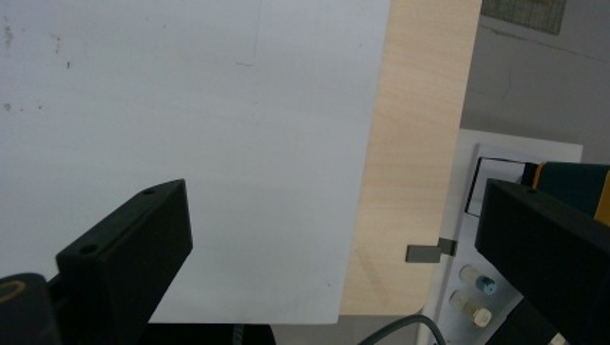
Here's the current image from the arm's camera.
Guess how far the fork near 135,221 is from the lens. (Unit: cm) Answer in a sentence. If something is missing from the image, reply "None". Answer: None
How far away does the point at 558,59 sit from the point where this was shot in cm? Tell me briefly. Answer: Approximately 134.1 cm.
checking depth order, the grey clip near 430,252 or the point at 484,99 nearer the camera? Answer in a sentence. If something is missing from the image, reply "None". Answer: The grey clip near 430,252 is nearer the lens.
